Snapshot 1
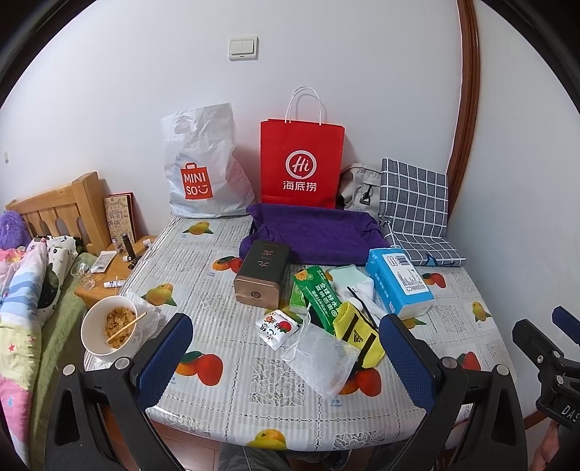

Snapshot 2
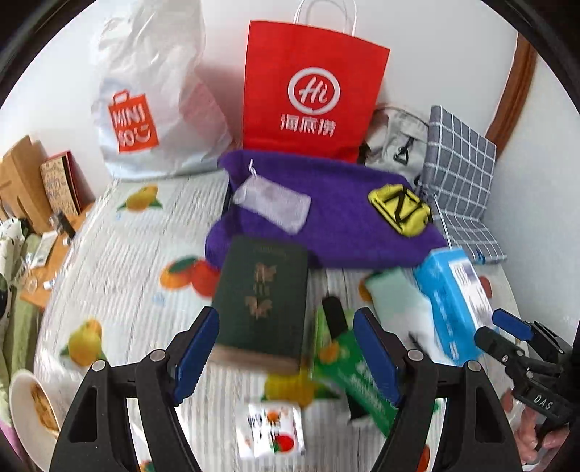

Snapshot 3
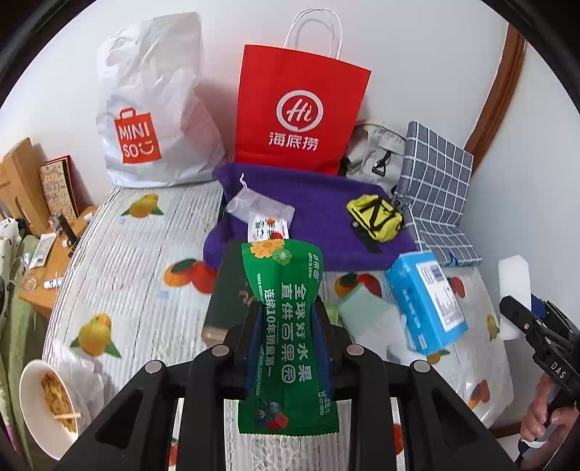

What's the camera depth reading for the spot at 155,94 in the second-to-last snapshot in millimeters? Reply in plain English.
Somewhere near 198 mm.

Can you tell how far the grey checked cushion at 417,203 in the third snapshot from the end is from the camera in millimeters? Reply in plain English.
I'd estimate 578 mm.

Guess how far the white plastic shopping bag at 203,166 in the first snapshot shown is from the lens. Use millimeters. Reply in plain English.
Roughly 497 mm from the viewpoint.

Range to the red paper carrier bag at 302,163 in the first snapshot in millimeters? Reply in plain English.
582 mm, roughly.

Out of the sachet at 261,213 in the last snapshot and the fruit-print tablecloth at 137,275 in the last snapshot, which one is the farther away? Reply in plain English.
The sachet, by depth.

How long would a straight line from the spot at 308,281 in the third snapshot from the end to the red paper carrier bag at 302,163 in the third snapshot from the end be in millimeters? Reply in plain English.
370 mm or so.

